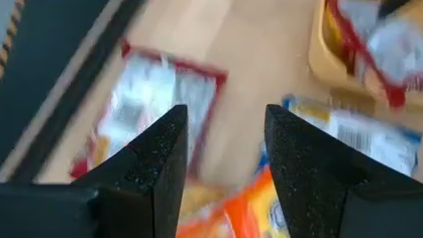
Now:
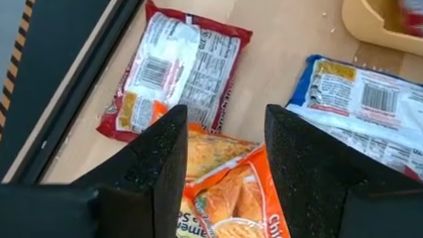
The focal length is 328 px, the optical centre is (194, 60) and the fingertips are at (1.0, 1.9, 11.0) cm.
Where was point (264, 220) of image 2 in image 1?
out of view
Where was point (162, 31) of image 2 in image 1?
[137, 74]
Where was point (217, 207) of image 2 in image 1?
out of view
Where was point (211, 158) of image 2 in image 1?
[186, 206]
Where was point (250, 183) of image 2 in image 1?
[224, 233]
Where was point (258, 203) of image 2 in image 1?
out of view
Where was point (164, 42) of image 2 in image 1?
[139, 84]
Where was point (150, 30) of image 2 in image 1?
[126, 73]
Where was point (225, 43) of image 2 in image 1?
[201, 85]
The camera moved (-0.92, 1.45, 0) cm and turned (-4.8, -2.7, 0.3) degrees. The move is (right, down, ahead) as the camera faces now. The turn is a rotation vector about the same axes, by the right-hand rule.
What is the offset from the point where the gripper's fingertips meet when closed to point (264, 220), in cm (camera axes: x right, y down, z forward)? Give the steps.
Same point in image 1: out of view, so can't triangulate
Depth by eye ≈ 24.1 cm
Right of the camera ≈ 5.2 cm
Down from the camera ≈ 11.9 cm
Offset = (right, down, depth) - fingertips = (5.2, 11.9, 24.1) - (1.0, 1.9, 11.0) = (4.2, 10.0, 13.1) cm
Between the fingers? no
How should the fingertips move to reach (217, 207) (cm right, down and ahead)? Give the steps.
Same point in image 1: out of view, so can't triangulate
Depth by eye ≈ 24.7 cm
Right of the camera = (x - centre x) * depth / focal length = (217 - 194) * 24.7 / 328 = 1.7 cm
Down from the camera = (y - centre y) * depth / focal length = (207 - 60) * 24.7 / 328 = 11.1 cm
Offset = (right, down, depth) - fingertips = (1.7, 11.1, 24.7) - (1.0, 1.9, 11.0) = (0.7, 9.2, 13.7) cm
Between the fingers? no
